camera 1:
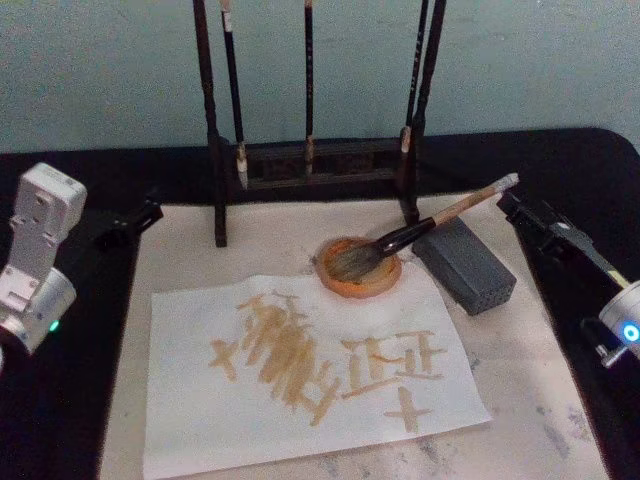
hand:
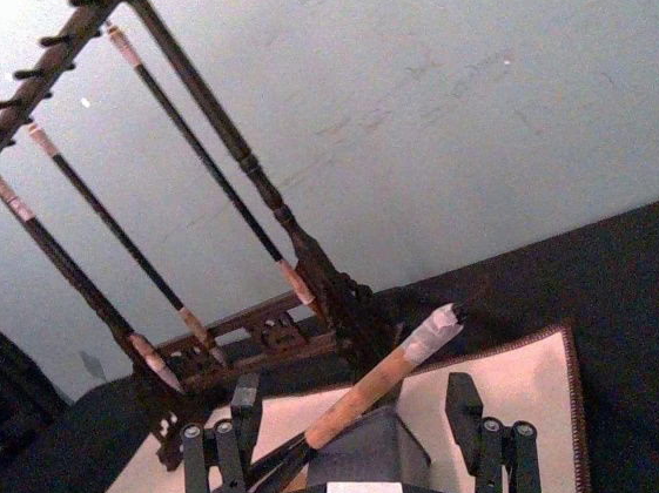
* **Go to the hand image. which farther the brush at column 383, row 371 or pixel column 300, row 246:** pixel column 300, row 246
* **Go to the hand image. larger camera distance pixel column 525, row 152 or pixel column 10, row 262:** pixel column 10, row 262
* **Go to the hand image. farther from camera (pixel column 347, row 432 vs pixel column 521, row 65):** pixel column 521, row 65
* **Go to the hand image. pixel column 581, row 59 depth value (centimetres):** 33.7
